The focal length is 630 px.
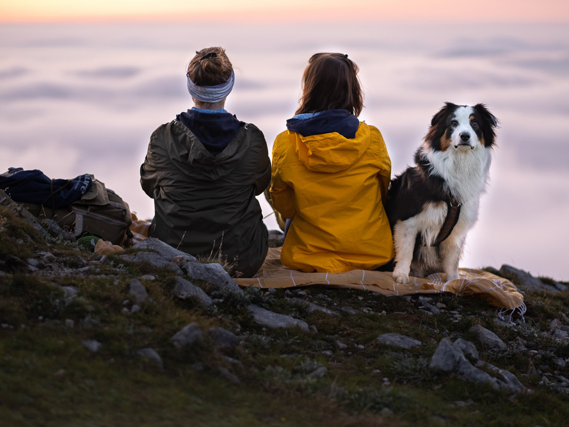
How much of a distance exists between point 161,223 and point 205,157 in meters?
1.01

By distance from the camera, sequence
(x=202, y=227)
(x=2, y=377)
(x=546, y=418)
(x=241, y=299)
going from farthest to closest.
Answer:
(x=202, y=227) > (x=241, y=299) > (x=546, y=418) > (x=2, y=377)

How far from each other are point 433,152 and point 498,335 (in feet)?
7.02

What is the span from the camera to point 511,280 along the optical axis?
35.6 ft

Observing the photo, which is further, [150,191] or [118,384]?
[150,191]

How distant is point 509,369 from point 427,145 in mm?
2736

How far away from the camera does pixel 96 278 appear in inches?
217

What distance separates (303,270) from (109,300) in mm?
2882

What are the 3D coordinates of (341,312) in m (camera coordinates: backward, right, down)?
(-6.50, 0.59, 1.02)

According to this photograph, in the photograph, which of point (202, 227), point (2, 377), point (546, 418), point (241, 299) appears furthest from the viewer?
point (202, 227)

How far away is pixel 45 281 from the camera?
508 centimetres

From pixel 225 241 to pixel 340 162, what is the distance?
1.54 meters

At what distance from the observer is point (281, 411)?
13.7 ft

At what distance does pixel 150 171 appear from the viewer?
23.6 ft

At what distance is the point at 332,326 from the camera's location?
5945 mm

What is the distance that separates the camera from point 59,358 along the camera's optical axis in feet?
13.9

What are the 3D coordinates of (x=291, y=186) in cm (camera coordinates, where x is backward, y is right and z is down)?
(-723, 8, -31)

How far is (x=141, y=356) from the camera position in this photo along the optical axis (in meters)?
4.43

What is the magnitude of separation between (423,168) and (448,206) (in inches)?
20.4

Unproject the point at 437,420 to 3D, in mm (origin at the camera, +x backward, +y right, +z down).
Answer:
(-4388, 1073, 1449)

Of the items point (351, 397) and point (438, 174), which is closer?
point (351, 397)

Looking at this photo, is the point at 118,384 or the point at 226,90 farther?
the point at 226,90

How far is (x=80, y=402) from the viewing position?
3860mm
